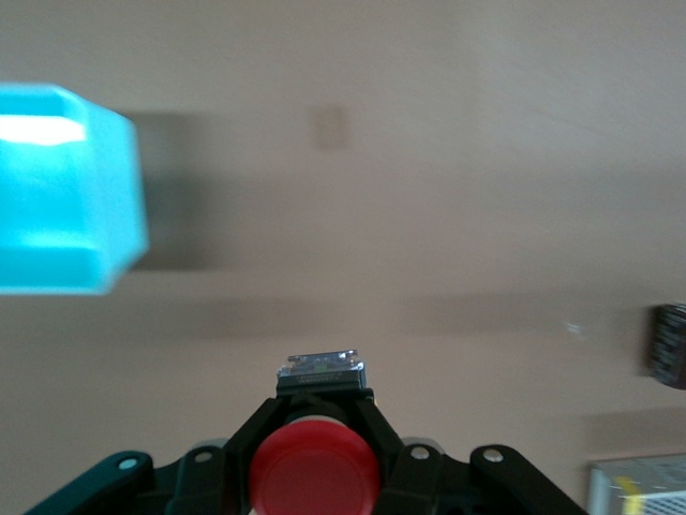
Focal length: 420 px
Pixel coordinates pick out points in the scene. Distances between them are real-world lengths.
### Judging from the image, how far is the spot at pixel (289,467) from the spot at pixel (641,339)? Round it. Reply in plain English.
~34 cm

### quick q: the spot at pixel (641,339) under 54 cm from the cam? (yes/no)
Yes.

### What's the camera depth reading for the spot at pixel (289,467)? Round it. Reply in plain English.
The spot at pixel (289,467) sits about 11 cm away.

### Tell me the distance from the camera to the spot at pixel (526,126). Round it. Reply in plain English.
It's about 29 cm away.

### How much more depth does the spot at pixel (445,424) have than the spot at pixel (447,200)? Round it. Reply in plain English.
The spot at pixel (445,424) is farther by 5 cm.

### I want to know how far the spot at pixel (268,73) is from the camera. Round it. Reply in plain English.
Maybe 27 cm.

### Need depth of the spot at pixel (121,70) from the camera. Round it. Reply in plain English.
That's 27 cm.

